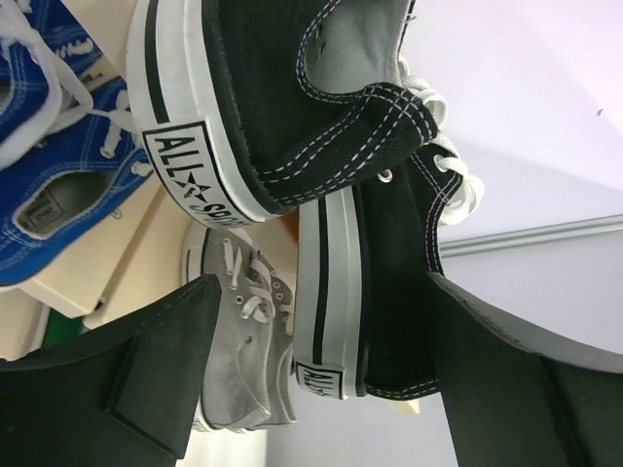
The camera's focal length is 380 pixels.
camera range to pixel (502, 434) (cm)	8
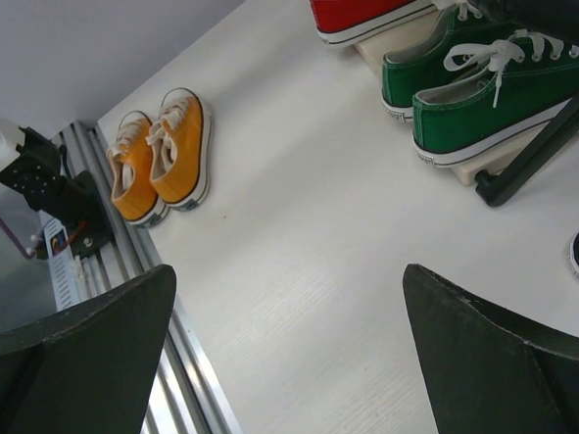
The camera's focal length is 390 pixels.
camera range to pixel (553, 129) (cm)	31
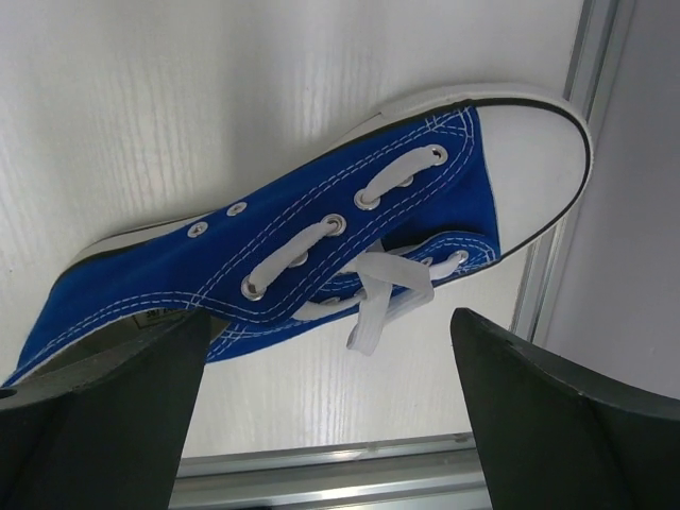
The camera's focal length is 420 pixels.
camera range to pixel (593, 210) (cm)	24
